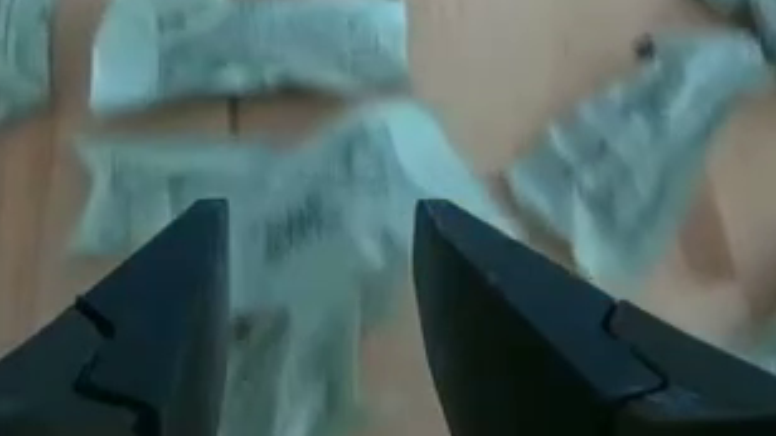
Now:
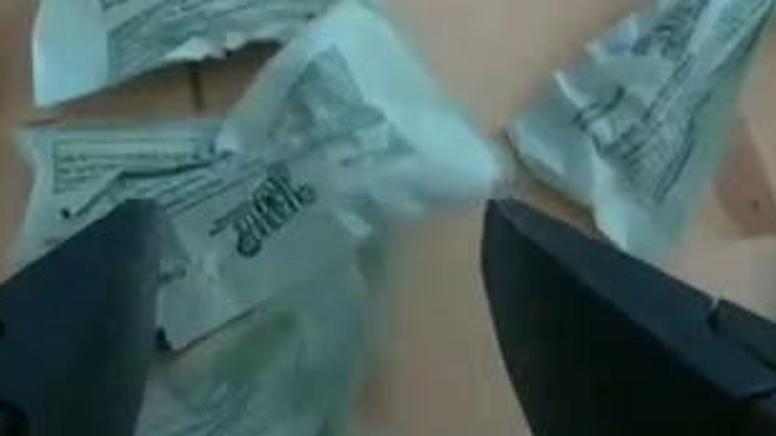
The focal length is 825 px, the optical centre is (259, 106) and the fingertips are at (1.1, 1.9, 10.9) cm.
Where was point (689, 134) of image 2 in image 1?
[659, 190]
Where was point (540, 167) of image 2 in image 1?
[528, 205]
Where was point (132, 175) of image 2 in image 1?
[182, 187]
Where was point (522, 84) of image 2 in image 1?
[520, 134]
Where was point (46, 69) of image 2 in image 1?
[103, 80]
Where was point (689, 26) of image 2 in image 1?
[667, 98]
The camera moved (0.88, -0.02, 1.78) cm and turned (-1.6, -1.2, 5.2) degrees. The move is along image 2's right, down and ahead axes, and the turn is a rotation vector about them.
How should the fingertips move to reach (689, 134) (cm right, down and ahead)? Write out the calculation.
In image 1: (659, 190)
Lens distortion: small
Without the rotation = (659, 190) rotated by (1.6, 1.2, -5.2) degrees = (685, 130)
Disparity in x = 685 − 689 = -4 px, too small to triangulate
Estimated depth ≈ 12.1 cm
Right of the camera = (x − centre x) × depth / focal length = (689 − 259) × 12.1 / 825 = 6.3 cm
Down from the camera = (y − centre y) × depth / focal length = (134 − 106) × 12.1 / 825 = 0.4 cm
Offset = (right, down, depth) − fingertips = (6.3, 0.4, 12.1) − (1.1, 1.9, 10.9) = (5.2, -1.5, 1.2) cm
Would closing now pinch that exact spot? no
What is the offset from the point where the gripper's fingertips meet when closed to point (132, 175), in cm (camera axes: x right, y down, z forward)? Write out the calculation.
In image 1: (182, 187)
Lens distortion: small
Without the rotation = (182, 187) rotated by (1.6, 1.2, -5.2) degrees = (206, 170)
Disparity in x = 206 − 132 = 74 px
Pixels from centre = 206 − 259 = -53 px
Depth = (focal length × move right − pixels from centre × move ahead) / disparity = (825 × 0.88 − (-53) × 1.78) / 74 = (726 − (-94.34)) / 74 = 820.34 / 74 = 11.1 cm
Right of the camera = (x − centre x) × depth / focal length = (132 − 259) × 11.1 / 825 = -1.7 cm
Down from the camera = (y − centre y) × depth / focal length = (175 − 106) × 11.1 / 825 = 0.9 cm
Offset = (right, down, depth) − fingertips = (-1.7, 0.9, 11.1) − (1.1, 1.9, 10.9) = (-2.8, -1.0, 0.2) cm
Would closing now pinch that exact spot? maybe
